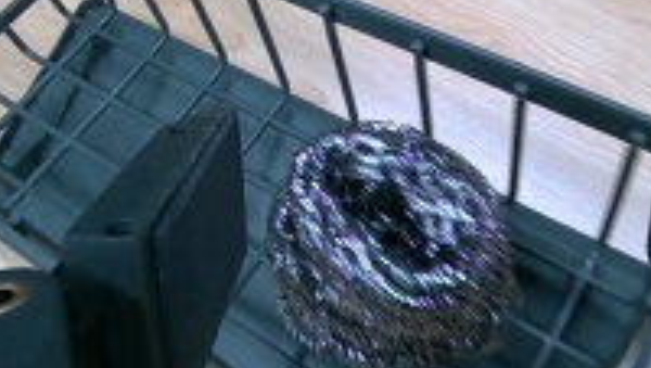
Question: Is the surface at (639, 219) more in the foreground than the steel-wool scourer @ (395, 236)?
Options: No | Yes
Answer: No

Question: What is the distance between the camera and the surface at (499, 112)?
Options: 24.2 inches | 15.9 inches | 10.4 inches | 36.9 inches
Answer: 10.4 inches

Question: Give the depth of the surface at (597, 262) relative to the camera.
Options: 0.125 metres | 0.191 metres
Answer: 0.191 metres

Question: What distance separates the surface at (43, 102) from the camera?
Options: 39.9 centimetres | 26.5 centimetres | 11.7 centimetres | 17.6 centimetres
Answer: 26.5 centimetres

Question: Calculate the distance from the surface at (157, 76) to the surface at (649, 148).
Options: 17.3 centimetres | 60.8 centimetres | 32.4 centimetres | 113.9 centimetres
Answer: 17.3 centimetres

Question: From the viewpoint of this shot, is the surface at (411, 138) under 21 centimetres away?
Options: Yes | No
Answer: Yes

